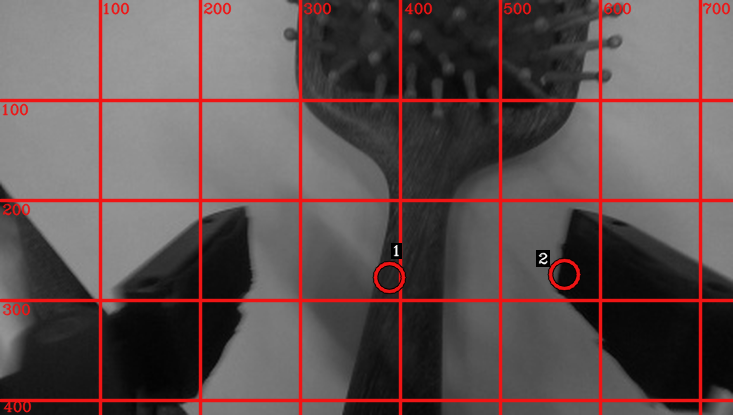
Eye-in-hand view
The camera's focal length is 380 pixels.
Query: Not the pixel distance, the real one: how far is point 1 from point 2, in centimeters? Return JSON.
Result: {"value_cm": 4}
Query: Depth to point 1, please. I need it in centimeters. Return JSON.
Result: {"value_cm": 11}
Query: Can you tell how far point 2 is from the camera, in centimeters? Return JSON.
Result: {"value_cm": 9}
